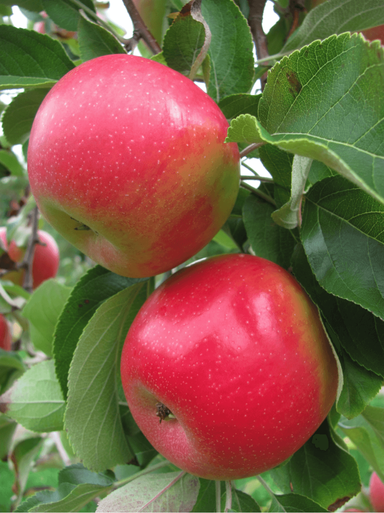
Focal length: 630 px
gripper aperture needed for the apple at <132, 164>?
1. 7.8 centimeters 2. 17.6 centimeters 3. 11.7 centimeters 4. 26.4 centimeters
1
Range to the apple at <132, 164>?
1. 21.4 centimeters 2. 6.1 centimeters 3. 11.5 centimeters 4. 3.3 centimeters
1
